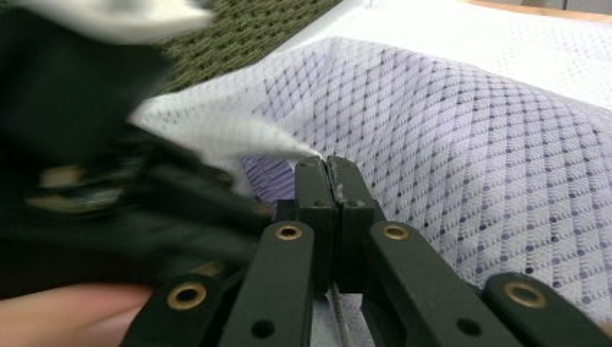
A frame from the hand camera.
What's the camera depth reading for pixel x=15, y=200 (centimeters)? Use a full sentence.
=> Looking through the camera, pixel x=15, y=200 is about 6.3 cm away.
Is pixel x=256, y=214 more in the foreground than pixel x=410, y=324?
=> No.
What is the depth value of pixel x=123, y=320 (centimeters)? Use a full sentence.
=> Measured from the camera, pixel x=123, y=320 is 8.2 cm away.
Between pixel x=484, y=39 and pixel x=182, y=234, which is nearer the lens? Use a full sentence.
=> From the camera's viewpoint, the closer of pixel x=182, y=234 and pixel x=484, y=39 is pixel x=182, y=234.
